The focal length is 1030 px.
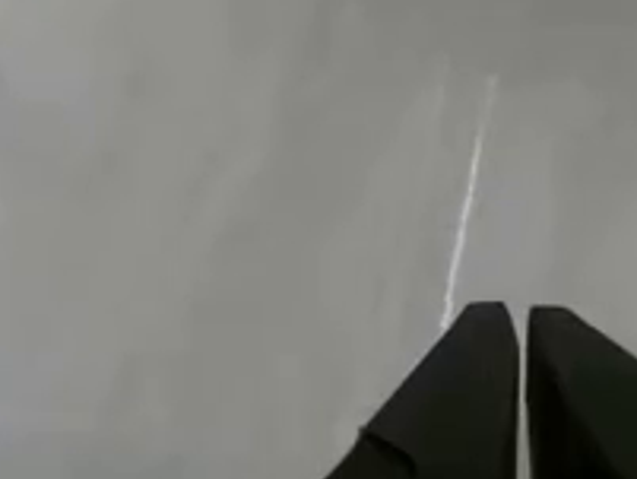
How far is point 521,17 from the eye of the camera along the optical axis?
0.170 metres

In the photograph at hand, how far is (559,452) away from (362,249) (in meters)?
0.077

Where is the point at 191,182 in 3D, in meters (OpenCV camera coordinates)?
(-0.021, -0.010, 0.174)

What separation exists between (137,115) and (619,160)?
8.3 cm

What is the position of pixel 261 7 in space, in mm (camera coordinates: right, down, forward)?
(-10, -42, 185)

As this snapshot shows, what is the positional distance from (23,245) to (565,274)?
90 millimetres

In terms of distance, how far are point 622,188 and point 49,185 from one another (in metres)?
0.096

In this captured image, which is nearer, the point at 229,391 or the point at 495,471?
the point at 495,471

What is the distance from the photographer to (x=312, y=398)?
15.3 centimetres

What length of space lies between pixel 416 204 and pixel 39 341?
6.3cm

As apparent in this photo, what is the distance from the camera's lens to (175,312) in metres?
0.165

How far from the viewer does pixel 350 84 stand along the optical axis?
0.570 ft

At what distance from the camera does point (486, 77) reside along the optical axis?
167 millimetres

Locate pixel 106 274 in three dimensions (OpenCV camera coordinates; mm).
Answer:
(-34, 5, 171)

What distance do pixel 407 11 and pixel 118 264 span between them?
0.065m

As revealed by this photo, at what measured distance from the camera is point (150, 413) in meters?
0.159

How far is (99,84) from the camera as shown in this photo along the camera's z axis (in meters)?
0.188

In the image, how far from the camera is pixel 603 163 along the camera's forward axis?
0.511ft

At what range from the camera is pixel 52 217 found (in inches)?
7.02
